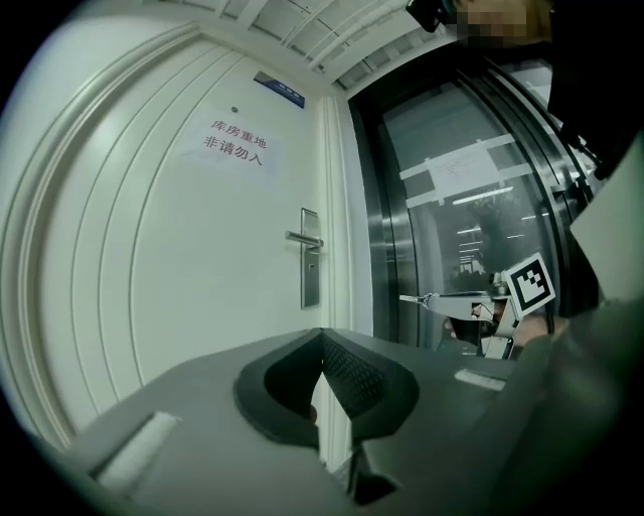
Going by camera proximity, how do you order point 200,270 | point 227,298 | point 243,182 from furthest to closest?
point 243,182 → point 227,298 → point 200,270

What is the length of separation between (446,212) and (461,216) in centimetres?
7.4

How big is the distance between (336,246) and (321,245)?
89 mm

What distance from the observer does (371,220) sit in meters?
0.759

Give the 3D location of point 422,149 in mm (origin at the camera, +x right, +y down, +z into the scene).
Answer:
(572, -608, 685)

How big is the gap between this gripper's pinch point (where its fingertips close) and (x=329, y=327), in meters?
0.417

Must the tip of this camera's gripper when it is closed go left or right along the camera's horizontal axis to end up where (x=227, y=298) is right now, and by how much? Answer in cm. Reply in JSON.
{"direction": "left", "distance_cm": 23.6}

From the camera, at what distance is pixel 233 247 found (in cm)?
34.8

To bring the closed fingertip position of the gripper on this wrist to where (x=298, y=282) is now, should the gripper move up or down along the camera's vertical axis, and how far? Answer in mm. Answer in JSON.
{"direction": "down", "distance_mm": 34}

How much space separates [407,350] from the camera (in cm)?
7.0

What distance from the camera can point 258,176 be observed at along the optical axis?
413 millimetres

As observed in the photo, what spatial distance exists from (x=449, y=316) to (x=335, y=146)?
0.795 metres

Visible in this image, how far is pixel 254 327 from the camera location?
0.349 meters

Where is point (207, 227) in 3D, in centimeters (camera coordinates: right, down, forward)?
(-27.6, -6.5, 30.9)

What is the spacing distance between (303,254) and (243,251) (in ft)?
0.610

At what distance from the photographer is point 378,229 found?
726 mm

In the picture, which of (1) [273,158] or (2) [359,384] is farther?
(1) [273,158]

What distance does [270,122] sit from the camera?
46.1 cm

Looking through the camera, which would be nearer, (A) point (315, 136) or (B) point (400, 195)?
(A) point (315, 136)

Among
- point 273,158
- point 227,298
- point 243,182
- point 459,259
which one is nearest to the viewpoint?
point 227,298

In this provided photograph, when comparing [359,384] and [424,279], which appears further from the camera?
[424,279]

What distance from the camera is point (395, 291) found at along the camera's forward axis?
702mm

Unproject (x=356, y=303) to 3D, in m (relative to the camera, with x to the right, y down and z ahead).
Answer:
(0.133, 0.198, 0.582)

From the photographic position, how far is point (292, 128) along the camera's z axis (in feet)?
1.756

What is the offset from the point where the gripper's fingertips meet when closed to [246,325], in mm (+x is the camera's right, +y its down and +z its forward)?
(-202, 124, 227)

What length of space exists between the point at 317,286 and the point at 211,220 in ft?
1.201

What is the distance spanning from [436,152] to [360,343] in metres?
1.016
